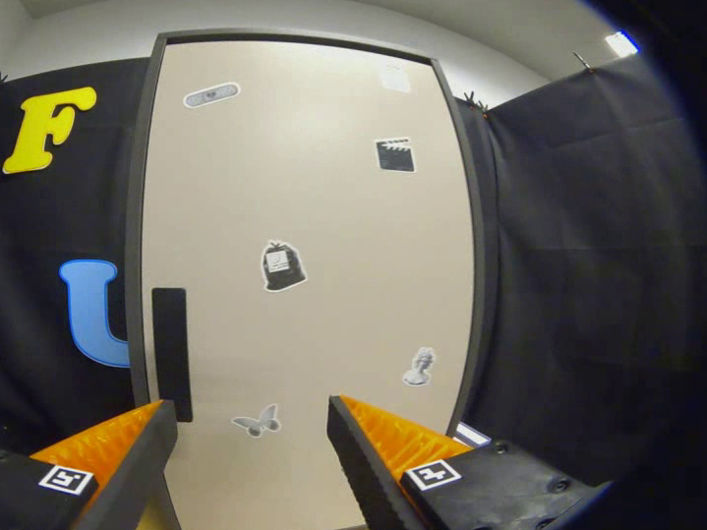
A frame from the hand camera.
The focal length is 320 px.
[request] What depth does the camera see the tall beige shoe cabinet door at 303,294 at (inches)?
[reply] 11.4 inches from the camera.
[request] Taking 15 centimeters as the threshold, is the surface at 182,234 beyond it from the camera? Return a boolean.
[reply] True
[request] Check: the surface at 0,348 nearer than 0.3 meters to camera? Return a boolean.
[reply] False
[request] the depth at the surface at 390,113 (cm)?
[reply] Depth: 32.5 centimeters.
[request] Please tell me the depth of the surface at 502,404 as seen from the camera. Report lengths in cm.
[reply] Somewhere near 98.0 centimeters.
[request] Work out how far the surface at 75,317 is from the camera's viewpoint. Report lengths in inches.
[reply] It's roughly 20.6 inches from the lens.
